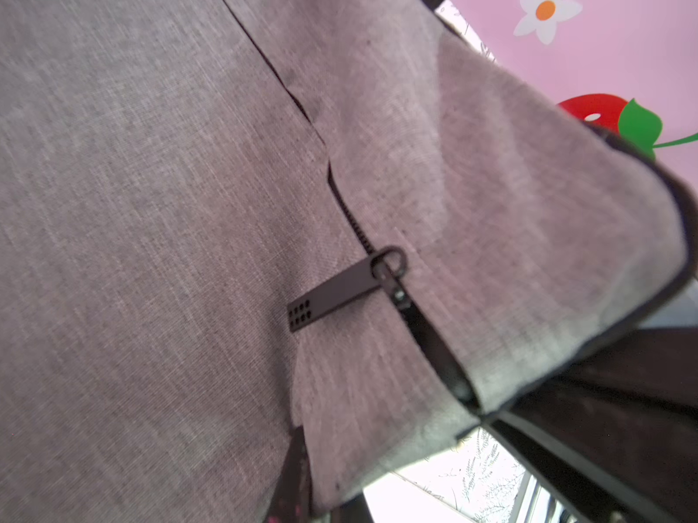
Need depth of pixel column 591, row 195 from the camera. 6.7 centimeters
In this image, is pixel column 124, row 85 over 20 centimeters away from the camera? no
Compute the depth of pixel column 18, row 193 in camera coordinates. 8.5 centimeters
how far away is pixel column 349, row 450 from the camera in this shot 7.4 centimeters
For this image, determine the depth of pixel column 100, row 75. 9.7 centimeters
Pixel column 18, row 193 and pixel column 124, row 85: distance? 4.8 centimeters
